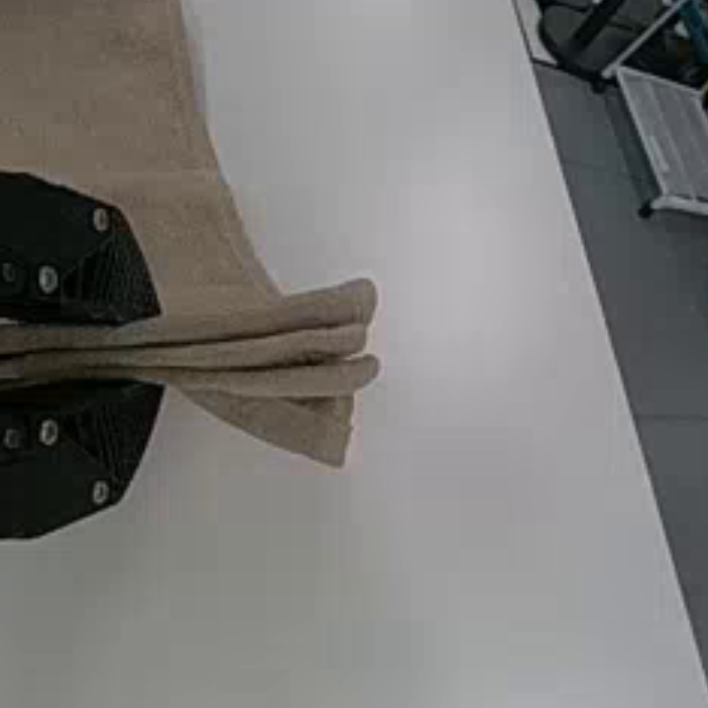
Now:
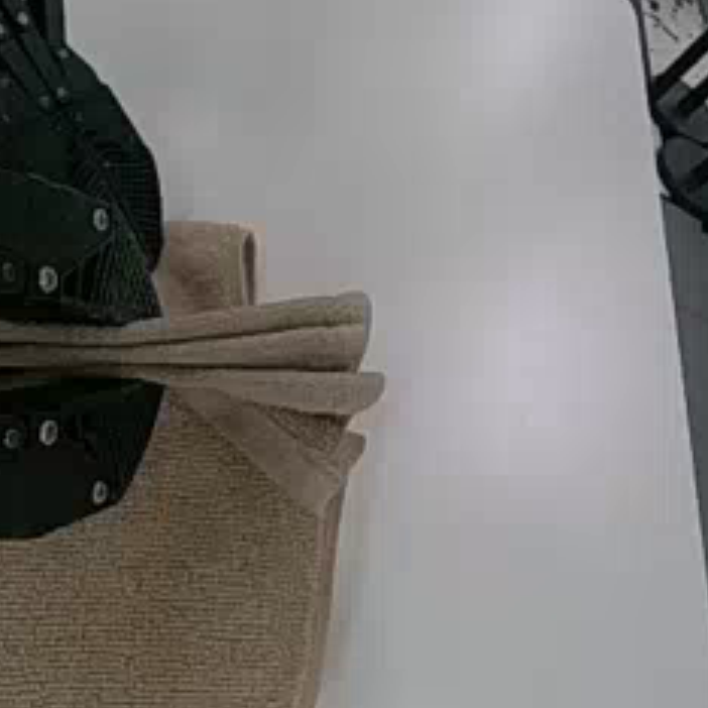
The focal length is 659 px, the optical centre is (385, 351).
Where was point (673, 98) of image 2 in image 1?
out of view
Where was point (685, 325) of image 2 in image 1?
[591, 180]
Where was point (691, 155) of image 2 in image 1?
[570, 21]
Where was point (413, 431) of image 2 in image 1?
[330, 190]
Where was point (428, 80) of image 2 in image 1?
out of view
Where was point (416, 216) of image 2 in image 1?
[299, 31]
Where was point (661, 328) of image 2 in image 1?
[527, 101]
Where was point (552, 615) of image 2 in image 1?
[469, 309]
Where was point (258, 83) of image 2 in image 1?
out of view
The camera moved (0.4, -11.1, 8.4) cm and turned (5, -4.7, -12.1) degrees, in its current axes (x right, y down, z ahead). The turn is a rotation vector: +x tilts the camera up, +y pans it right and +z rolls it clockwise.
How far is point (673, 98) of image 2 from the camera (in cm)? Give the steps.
Same point in image 1: out of view, so can't triangulate
Depth ≈ 223.0 cm
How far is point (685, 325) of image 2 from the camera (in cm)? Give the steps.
Same point in image 1: (591, 180)
Lens distortion: small
Without the rotation = (591, 180) rotated by (-5, 4.7, 12.1) degrees = (674, 288)
Parallax in y = 288 - 325 = -37 px
Pixels from centre = 288 - 351 = -63 px
Depth = (focal length * move down - pixels from centre * move ahead) / parallax = (659 * (-11.1) - (-63) * 8.4) / (-37) = (-7314.9 - (-529.2)) / (-37) = -6785.7 / (-37) = 183.4 cm
